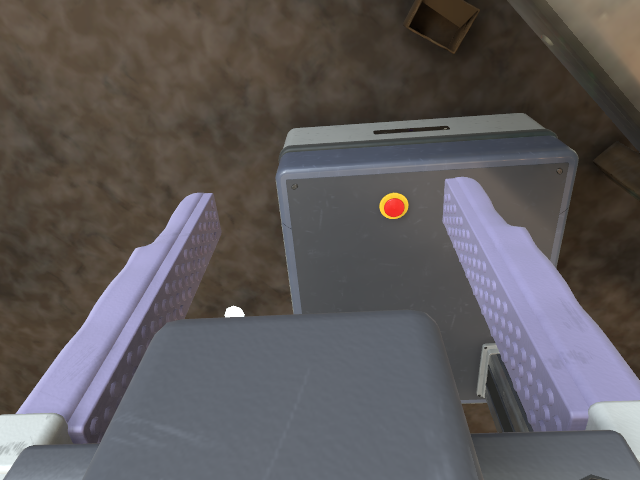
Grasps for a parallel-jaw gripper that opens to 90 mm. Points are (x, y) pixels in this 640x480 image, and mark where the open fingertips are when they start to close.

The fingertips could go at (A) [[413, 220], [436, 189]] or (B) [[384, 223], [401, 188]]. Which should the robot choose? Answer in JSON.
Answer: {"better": "B", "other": "misses"}

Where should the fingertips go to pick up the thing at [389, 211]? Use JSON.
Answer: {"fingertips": [[369, 203], [418, 209]]}

